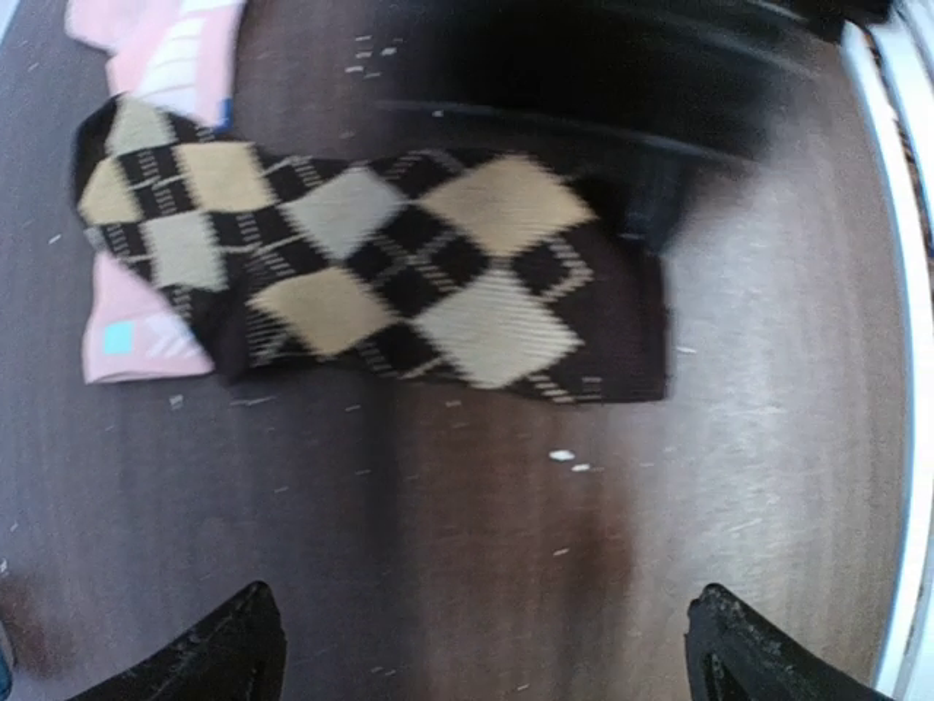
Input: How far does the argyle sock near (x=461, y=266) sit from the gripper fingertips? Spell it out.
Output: eleven centimetres
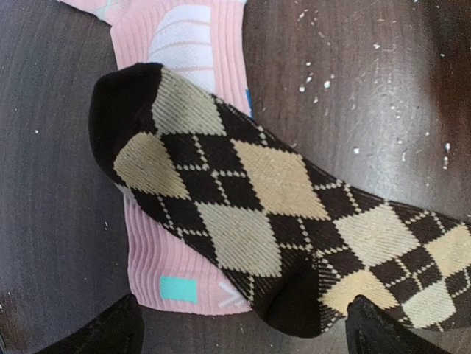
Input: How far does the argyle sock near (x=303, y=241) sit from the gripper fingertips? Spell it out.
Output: five centimetres
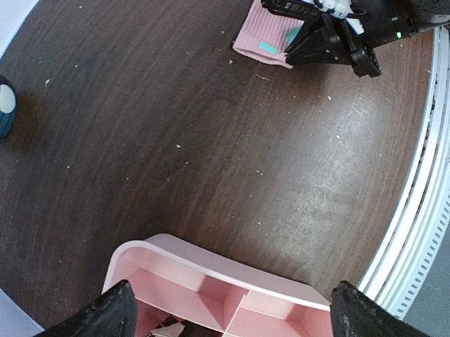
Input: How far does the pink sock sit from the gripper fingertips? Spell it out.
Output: twenty-eight centimetres
